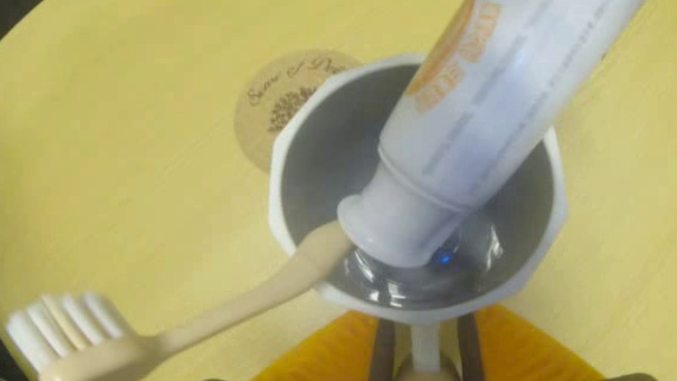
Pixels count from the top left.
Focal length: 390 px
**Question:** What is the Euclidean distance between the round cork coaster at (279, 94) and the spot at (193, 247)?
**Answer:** 0.121 m

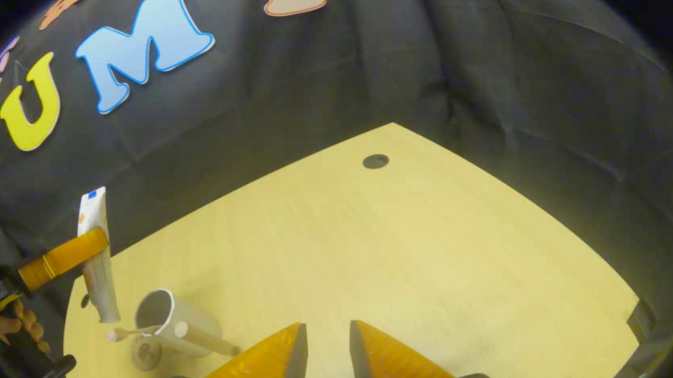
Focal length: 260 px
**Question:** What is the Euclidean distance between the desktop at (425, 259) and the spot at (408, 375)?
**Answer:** 0.261 m

